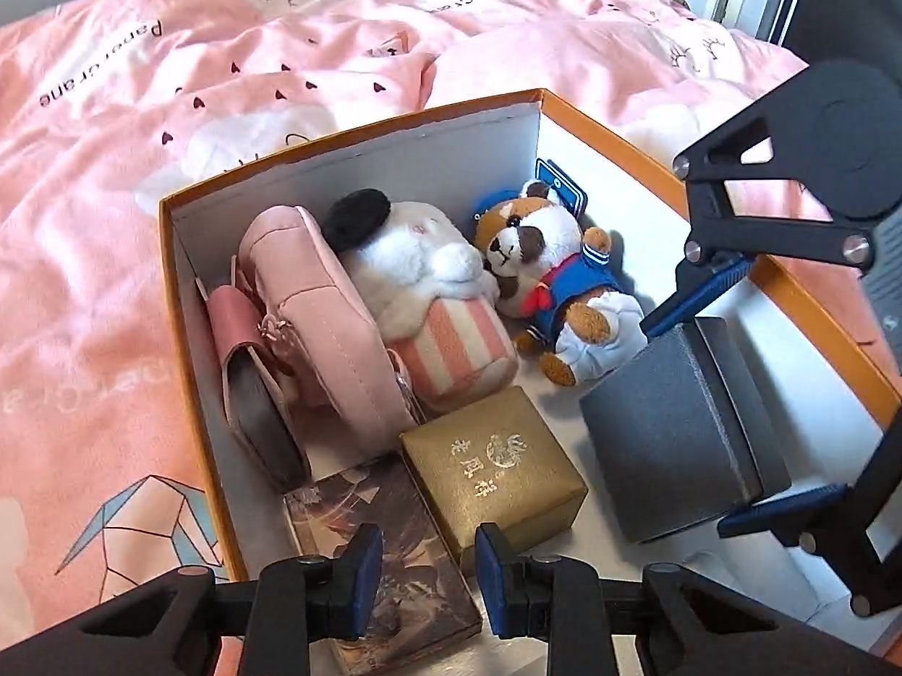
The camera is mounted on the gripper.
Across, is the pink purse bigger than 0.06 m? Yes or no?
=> No.
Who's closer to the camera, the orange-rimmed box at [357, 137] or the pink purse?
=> The pink purse.
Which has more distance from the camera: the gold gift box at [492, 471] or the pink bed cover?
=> The pink bed cover.
